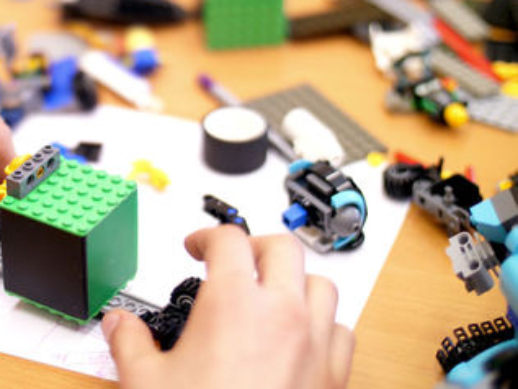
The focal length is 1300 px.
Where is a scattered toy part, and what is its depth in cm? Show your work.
Pixel: (324, 113)
Opposite edges: (247, 102), (386, 149)
Size in the image = sqrt((386 - 247)^2 + (149 - 102)^2) = 147 px
Real size: about 8.8 cm
Depth = focal length * real size / size in the image = 1300 * 8.8 / 147 = 77.8 cm
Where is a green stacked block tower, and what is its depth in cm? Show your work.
Pixel: (67, 234)
Opposite edges: (53, 147), (82, 322)
Size in the image = sqrt((82 - 53)^2 + (322 - 147)^2) = 177 px
Real size: about 8.6 cm
Depth = focal length * real size / size in the image = 1300 * 8.6 / 177 = 63.2 cm
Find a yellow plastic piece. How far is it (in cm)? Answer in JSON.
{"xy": [8, 172], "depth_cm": 63.8}
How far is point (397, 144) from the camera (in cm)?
75.4
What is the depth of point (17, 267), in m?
0.64
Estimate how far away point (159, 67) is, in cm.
83.3
